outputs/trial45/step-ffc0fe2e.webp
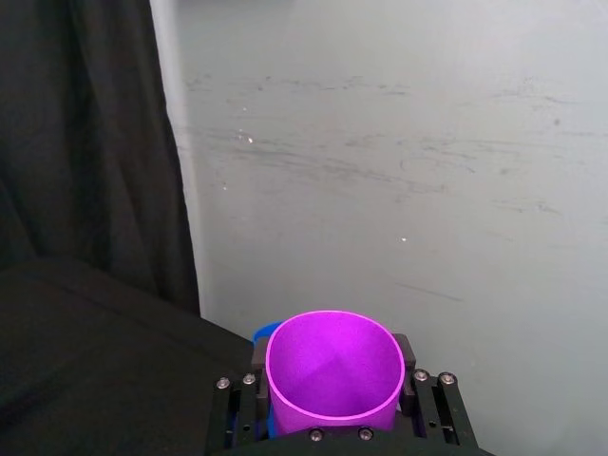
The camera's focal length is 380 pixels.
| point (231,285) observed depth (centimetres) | 95.2 |
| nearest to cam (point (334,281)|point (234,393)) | point (234,393) |
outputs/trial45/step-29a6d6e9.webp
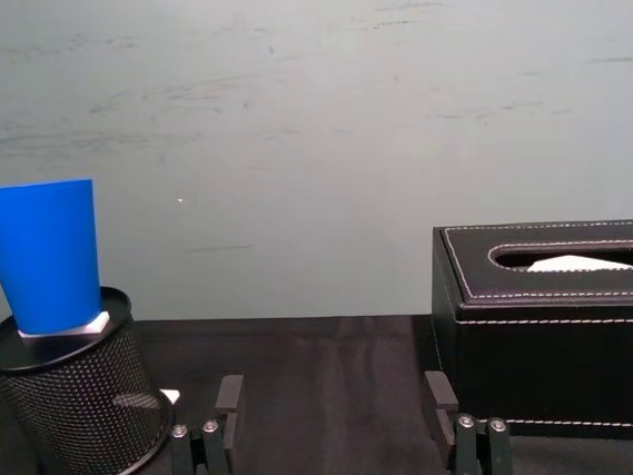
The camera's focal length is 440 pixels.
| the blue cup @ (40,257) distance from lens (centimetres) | 22.1 |
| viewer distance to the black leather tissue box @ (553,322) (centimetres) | 24.4 |
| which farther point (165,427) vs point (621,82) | point (621,82) |
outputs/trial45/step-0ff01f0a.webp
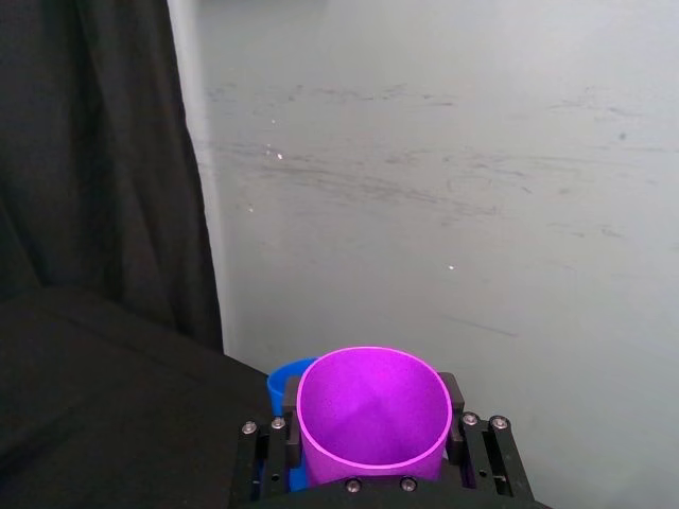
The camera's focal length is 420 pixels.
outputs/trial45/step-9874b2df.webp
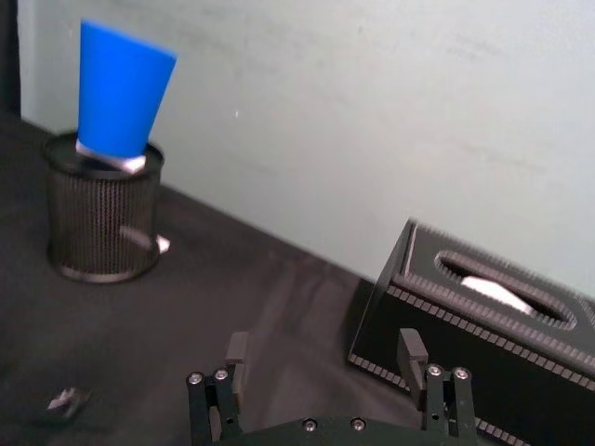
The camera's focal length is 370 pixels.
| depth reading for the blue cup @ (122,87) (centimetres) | 24.0 |
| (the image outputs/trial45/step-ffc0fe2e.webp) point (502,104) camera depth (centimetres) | 48.6 |
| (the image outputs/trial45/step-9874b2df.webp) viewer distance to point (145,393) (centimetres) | 22.8 |
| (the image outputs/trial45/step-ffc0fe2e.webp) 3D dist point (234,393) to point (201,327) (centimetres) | 39.7 |
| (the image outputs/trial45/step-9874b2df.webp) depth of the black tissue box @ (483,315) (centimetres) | 25.1 |
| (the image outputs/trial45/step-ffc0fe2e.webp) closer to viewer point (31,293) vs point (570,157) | point (570,157) |
